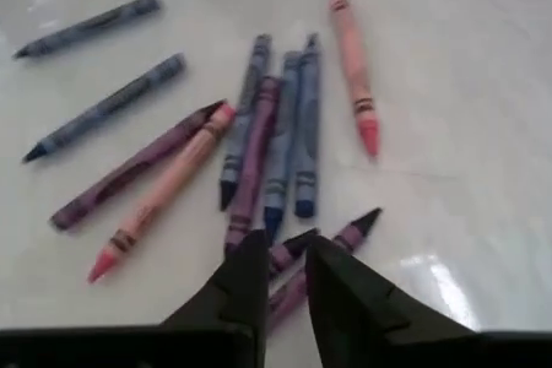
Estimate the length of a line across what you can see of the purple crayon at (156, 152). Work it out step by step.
Physical size: about 9.5 cm
Opposite edges: (55, 226), (224, 103)
Size in pixels = sqrt((224 - 55)^2 + (226 - 103)^2) = 209 px
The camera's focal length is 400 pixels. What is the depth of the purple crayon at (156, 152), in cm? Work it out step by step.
Distance from the camera = focal length * physical size / size in pixels = 400 * 9.5 / 209 = 18.2 cm
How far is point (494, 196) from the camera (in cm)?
14.4
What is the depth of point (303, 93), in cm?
18.1
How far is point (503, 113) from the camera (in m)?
0.16
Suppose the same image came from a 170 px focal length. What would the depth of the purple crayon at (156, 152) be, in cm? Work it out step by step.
Distance from the camera = focal length * physical size / size in pixels = 170 * 9.5 / 209 = 7.7 cm
